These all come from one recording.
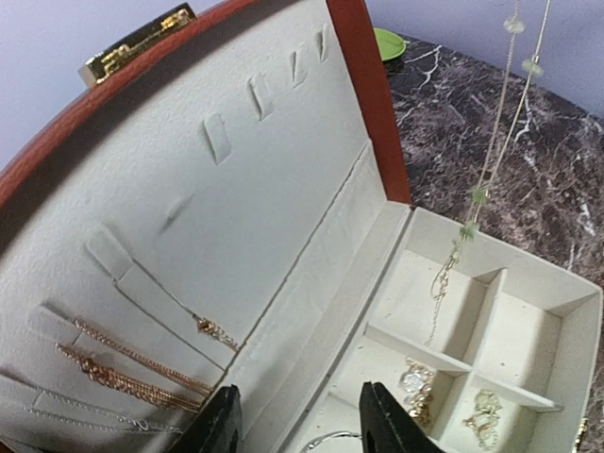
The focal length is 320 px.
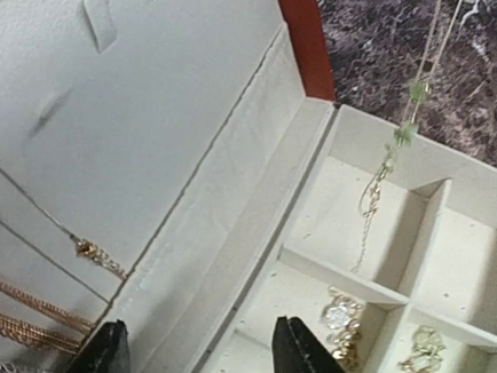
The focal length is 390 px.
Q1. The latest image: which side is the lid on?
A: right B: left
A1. B

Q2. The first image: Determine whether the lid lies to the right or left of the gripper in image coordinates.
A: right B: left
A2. B

